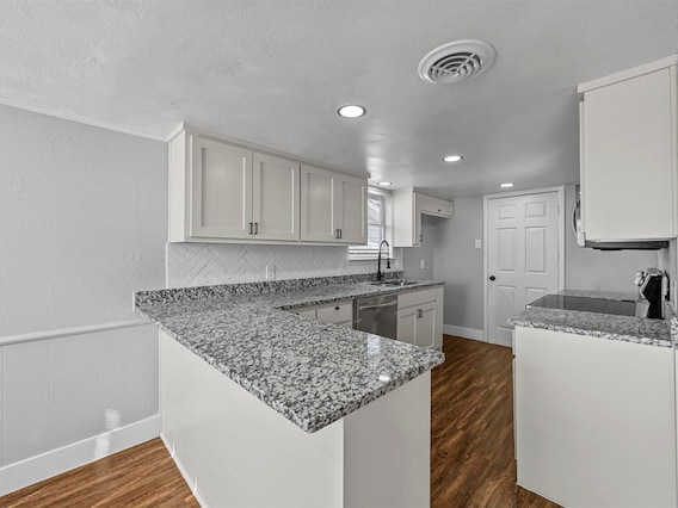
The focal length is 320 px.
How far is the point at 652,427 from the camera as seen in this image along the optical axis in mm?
1328

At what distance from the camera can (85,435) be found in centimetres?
192

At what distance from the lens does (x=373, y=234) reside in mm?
4056

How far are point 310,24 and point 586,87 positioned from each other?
4.39 feet

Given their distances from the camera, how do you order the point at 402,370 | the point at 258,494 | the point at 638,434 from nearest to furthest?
1. the point at 402,370
2. the point at 258,494
3. the point at 638,434

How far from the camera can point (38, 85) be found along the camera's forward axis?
5.04ft

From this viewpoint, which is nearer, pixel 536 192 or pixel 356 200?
pixel 356 200

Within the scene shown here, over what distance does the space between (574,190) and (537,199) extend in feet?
1.38

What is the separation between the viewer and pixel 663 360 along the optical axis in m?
1.30

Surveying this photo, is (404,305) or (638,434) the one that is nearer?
(638,434)

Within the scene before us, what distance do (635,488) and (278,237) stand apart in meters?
2.39

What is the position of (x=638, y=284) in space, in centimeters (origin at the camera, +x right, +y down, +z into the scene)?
(195, 20, 210)

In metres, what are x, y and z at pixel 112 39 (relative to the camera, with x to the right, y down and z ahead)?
(-0.87, -0.83, 1.20)

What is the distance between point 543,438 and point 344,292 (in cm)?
166

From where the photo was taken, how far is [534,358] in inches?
64.2

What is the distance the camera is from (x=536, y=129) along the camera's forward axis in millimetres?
2116

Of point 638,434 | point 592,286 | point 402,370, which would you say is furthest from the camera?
point 592,286

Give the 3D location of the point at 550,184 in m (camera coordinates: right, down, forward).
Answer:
(2.54, -0.84, 3.85)

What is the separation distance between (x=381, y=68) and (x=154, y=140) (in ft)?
5.59

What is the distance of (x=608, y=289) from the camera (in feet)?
12.2

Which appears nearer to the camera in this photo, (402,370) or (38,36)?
(402,370)

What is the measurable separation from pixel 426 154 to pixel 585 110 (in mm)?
1222

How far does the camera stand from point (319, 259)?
332cm
